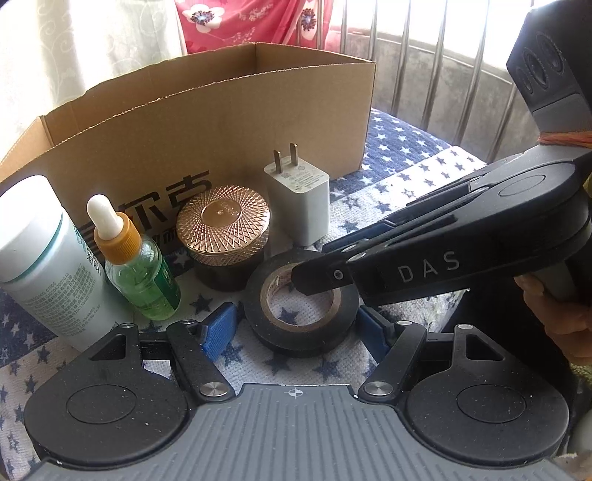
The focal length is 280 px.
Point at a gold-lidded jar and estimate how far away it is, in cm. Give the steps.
Position in the image: (224, 229)
Edge pixels: (191, 256), (270, 215)
Size in pixels = √((270 − 191)² + (256 − 215)²) = 89 px
Real size ≈ 5.0 cm
Depth = focal length × real size ÷ size in pixels = 280 × 5.0 ÷ 89 = 15.7 cm
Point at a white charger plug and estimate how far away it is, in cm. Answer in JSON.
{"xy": [299, 192], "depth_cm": 15.6}
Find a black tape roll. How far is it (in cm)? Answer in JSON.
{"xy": [302, 335], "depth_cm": 12.3}
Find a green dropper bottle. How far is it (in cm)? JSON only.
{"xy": [140, 281], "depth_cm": 12.6}
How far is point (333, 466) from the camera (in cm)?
3.7
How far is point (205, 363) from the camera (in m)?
0.070
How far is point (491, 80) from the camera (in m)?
0.606
